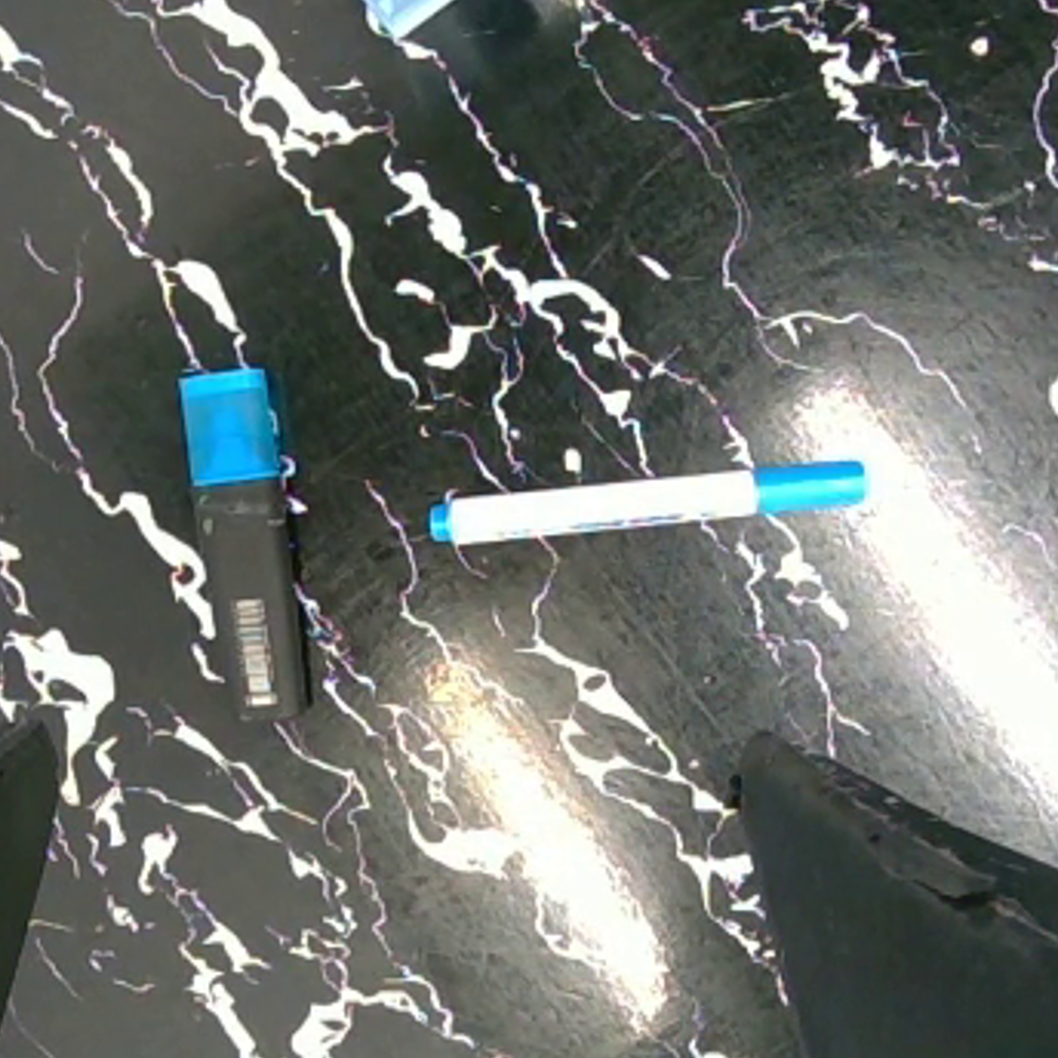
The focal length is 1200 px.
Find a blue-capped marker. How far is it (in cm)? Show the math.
Location: (788, 487)
Opposite edges: (430, 524), (865, 481)
Size in the image = √((865 − 430)² + (524 − 481)²) = 437 px
True size ≈ 12.4 cm
Distance = focal length × true size / size in the image = 1200 × 12.4 / 437 = 34.1 cm
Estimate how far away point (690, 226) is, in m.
0.340
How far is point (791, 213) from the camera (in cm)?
33.5
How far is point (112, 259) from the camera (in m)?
0.370
